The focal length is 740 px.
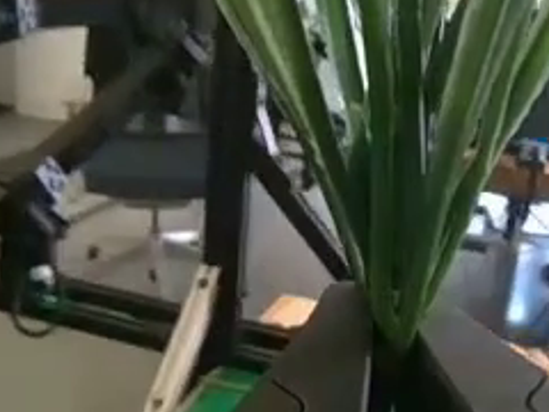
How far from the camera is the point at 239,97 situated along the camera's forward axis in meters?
0.662

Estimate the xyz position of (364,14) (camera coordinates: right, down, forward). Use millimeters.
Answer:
(11, -23, 89)

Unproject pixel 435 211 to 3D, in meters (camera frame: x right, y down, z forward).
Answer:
(0.020, 0.001, 0.092)

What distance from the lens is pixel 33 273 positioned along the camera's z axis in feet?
2.678

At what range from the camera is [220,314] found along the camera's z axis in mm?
727

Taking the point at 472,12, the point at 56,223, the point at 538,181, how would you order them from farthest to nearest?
the point at 538,181, the point at 56,223, the point at 472,12

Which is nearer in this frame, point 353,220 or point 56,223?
point 353,220

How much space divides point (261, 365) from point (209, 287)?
0.319 feet

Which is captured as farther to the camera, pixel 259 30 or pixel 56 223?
pixel 56 223

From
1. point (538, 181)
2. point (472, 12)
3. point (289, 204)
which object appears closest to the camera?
point (472, 12)

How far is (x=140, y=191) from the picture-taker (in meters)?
2.459

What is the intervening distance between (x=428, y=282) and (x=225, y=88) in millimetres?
584

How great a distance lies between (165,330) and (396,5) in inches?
28.63

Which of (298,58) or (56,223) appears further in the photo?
(56,223)

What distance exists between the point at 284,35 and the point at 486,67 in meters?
0.025

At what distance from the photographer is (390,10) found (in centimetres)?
8.9

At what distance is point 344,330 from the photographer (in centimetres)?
8.8

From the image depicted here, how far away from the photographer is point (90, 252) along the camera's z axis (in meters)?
2.957

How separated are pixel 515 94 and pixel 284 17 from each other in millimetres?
31

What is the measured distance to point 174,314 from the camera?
2.646ft

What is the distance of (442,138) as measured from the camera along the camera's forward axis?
9.1cm

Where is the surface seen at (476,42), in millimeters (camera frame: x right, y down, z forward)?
(25, -20, 88)
